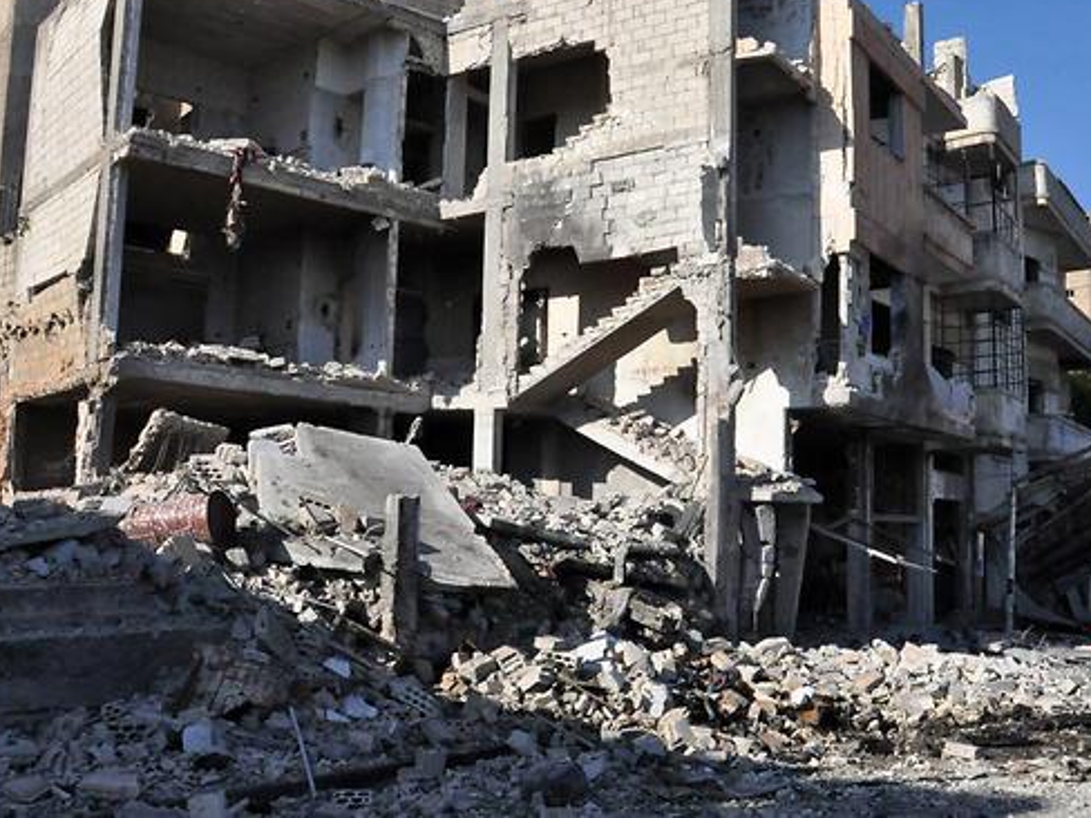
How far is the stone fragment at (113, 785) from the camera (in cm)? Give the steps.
Endpoints: (76, 785), (141, 785)
Actual span ≈ 40.3 cm
Apparent span = 141 − 76 = 65 px
Focal length ≈ 1270 px
Distance from the camera = focal length × actual span / apparent span = 1270 × 40.3 / 65 = 787.4 cm
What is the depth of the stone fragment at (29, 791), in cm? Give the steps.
Endpoints: (3, 789), (49, 788)
Actual span ≈ 28.8 cm
Apparent span = √((49 − 3)² + (789 − 788)²) = 46 px
Distance from the camera = focal length × actual span / apparent span = 1270 × 28.8 / 46 = 795.1 cm
